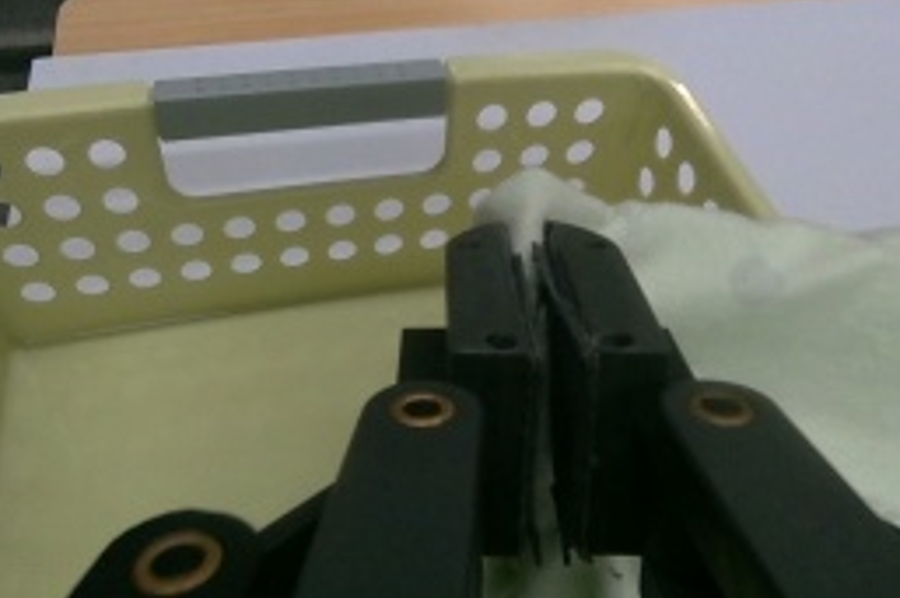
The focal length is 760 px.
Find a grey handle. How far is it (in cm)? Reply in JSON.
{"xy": [302, 99], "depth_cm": 20.2}
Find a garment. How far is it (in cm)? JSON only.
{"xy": [828, 333], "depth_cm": 9.5}
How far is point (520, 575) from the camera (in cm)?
8.9
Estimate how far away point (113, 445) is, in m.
0.215
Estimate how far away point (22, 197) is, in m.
0.199
